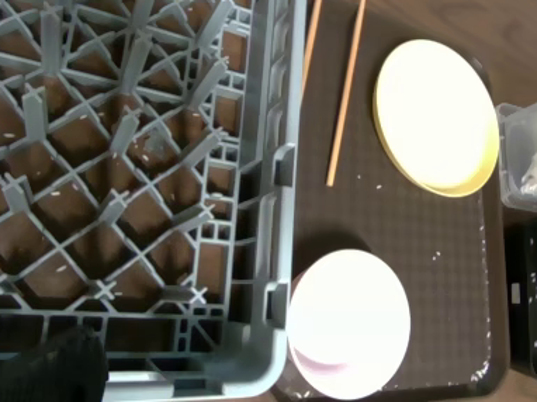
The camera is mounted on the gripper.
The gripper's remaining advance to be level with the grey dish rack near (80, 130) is 25.5 cm.
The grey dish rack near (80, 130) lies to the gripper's left.
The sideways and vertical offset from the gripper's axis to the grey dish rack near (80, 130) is 17.7 cm to the left and 3.9 cm down.
